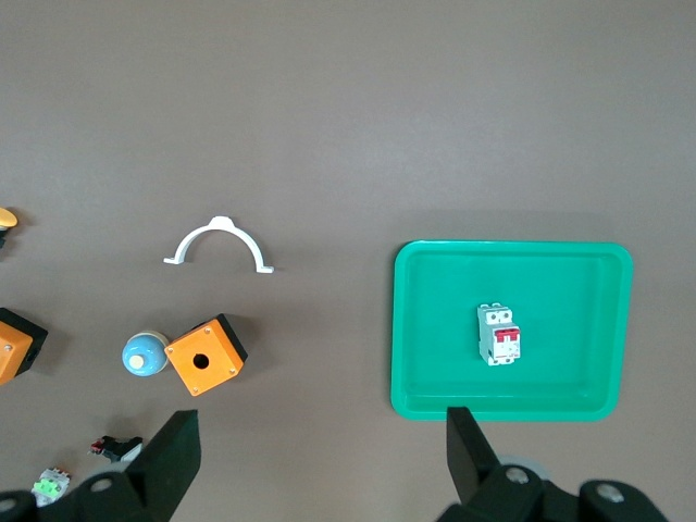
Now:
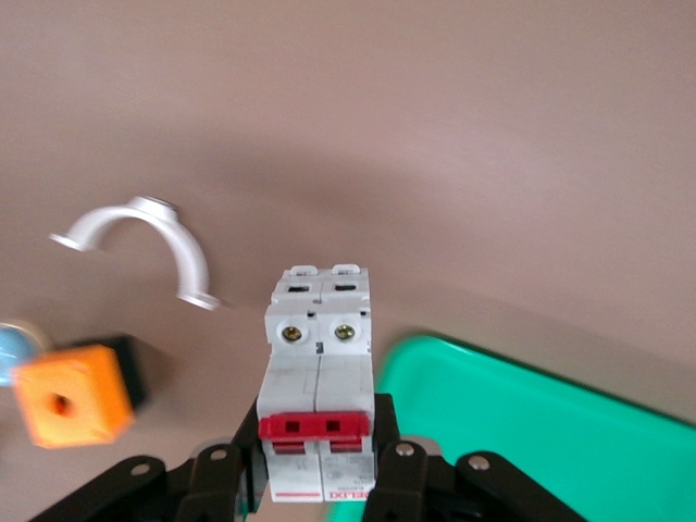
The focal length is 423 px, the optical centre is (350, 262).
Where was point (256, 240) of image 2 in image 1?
[288, 222]
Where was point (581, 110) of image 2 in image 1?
[447, 89]
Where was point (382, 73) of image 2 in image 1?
[333, 101]
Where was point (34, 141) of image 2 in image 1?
[130, 207]
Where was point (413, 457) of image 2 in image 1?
on the gripper
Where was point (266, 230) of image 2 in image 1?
[293, 213]
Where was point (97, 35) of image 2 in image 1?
[158, 130]
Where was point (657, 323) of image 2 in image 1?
[533, 191]
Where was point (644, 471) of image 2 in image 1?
[562, 283]
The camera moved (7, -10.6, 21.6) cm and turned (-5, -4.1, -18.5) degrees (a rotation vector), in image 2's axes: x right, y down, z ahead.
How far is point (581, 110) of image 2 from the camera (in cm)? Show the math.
Same point in image 1: (447, 89)
Lens distortion: small
With the camera's turn undone = (447, 89) rotated by (5, 4.1, 18.5) degrees = (543, 88)
Disparity in x = 543 - 581 = -38 px
Pixels from centre = 543 - 350 = 193 px
Depth = (focal length · move right - pixels from centre · move ahead) / disparity = (423 · 7 - 193 · 21.6) / (-38) = (2961 - 4168.8) / (-38) = -1207.8 / (-38) = 31.8 cm
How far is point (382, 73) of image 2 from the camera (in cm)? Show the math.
Same point in image 1: (333, 101)
Lens distortion: small
With the camera's turn undone = (333, 101) rotated by (5, 4.1, 18.5) degrees = (423, 65)
Disparity in x = 423 - 382 = 41 px
Pixels from centre = 423 - 350 = 73 px
Depth = (focal length · move right - pixels from centre · move ahead) / disparity = (423 · 7 - 73 · 21.6) / 41 = (2961 - 1576.8) / 41 = 1384.2 / 41 = 33.8 cm
